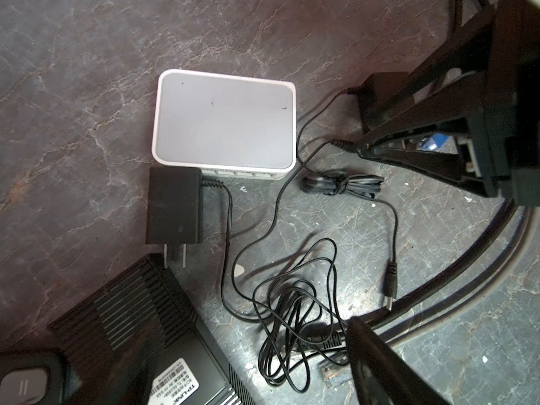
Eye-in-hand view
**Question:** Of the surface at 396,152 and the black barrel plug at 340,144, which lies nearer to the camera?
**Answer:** The surface at 396,152

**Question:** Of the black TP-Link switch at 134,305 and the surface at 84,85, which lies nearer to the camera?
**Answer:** The black TP-Link switch at 134,305

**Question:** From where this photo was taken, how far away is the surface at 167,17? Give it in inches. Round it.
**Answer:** 8 inches

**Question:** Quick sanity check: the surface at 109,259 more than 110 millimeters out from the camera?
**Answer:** Yes

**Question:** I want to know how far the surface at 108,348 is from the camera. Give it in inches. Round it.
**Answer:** 5 inches

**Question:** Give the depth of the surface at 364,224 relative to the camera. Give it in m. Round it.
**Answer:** 0.20 meters

